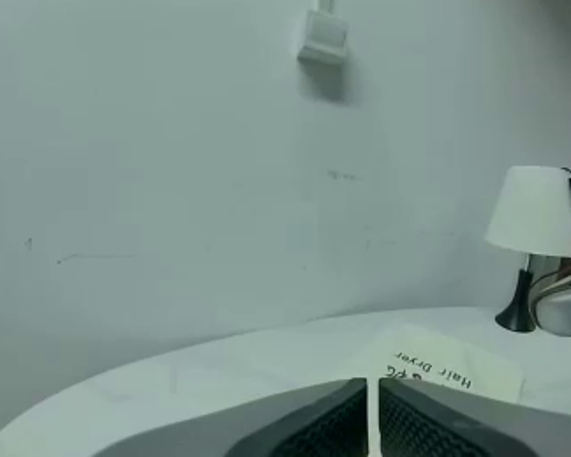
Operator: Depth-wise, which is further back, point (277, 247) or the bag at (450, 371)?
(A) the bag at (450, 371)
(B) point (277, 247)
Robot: B
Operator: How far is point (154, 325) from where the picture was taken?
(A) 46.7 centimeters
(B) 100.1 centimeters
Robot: A
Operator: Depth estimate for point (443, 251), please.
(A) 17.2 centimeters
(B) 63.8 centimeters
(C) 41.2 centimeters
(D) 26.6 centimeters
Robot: B
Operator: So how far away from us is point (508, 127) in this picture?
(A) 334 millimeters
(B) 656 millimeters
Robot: B
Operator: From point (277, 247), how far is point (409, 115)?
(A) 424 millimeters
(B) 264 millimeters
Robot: A
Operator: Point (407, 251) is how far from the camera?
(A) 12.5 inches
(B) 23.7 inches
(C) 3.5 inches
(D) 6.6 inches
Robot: B
